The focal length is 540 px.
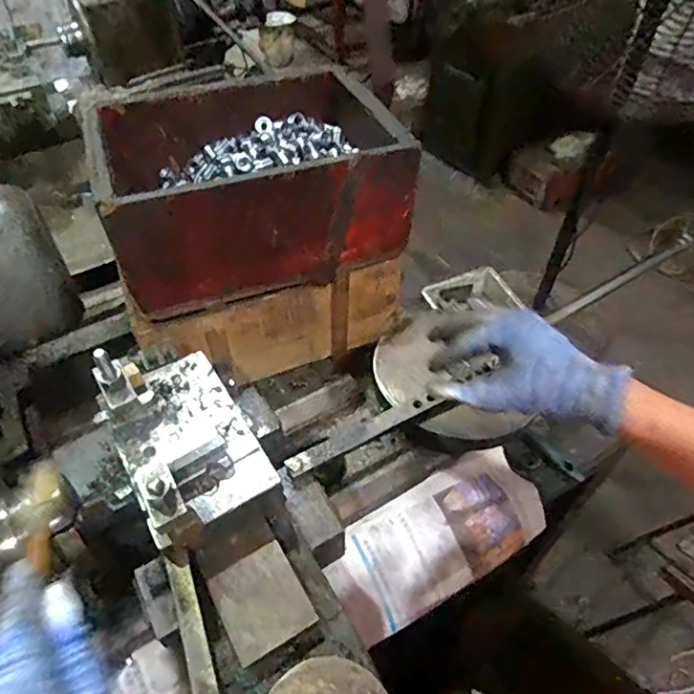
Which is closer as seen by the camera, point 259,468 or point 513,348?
point 513,348

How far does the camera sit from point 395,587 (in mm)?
586

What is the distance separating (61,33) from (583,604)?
1.678 m

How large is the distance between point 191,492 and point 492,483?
0.375m

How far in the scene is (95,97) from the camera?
1.204 metres

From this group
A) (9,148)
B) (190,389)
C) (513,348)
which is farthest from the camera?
(9,148)

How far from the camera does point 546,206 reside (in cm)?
230.5

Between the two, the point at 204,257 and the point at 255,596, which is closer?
the point at 255,596

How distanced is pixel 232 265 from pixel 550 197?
6.217ft

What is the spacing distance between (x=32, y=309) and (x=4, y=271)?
5.4 centimetres

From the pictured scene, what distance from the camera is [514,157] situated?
258.5 centimetres

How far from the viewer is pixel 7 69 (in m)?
1.026

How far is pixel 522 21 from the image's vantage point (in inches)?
76.32

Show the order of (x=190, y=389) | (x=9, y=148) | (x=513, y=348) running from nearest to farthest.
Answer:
(x=513, y=348) < (x=190, y=389) < (x=9, y=148)

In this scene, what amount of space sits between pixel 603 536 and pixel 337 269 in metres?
1.013

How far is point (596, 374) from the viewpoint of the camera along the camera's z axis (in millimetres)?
401

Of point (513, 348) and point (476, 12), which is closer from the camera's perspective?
point (513, 348)

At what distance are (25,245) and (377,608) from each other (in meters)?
0.551

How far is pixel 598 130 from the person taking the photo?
2.238 m

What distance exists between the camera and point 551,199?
2.202 metres

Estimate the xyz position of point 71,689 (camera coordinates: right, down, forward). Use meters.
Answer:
(-0.135, 0.168, 0.256)

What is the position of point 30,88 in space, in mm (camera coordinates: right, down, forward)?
(-593, -483, 992)

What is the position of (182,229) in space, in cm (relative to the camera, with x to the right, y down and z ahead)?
(-17.7, -12.5, 57.1)
